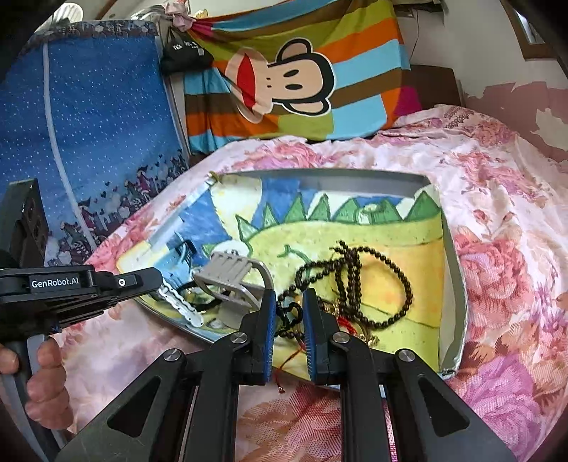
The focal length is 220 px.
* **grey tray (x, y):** x=456, y=284
